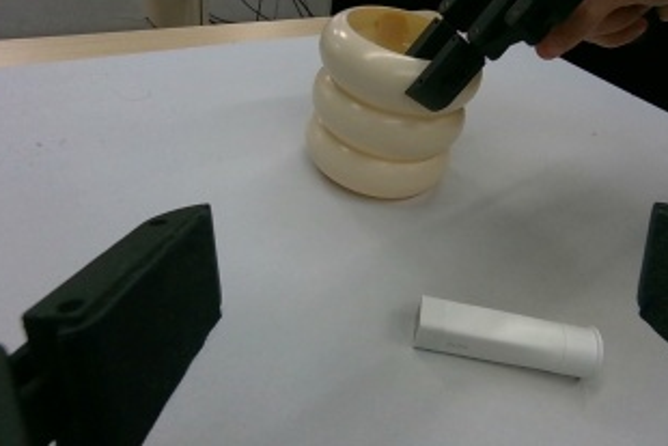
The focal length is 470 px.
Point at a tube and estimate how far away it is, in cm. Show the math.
Position in the image: (509, 337)
Opposite edges: (417, 321), (603, 357)
Size in pixels = √((603 − 417)² + (357 − 321)²) = 189 px
Actual size ≈ 9.1 cm
Distance = focal length × actual size / size in pixels = 470 × 9.1 / 189 = 22.6 cm
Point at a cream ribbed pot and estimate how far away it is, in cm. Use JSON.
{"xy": [386, 113], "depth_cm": 28.0}
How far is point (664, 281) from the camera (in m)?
0.083
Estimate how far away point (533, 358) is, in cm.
22.6
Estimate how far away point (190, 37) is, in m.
0.511
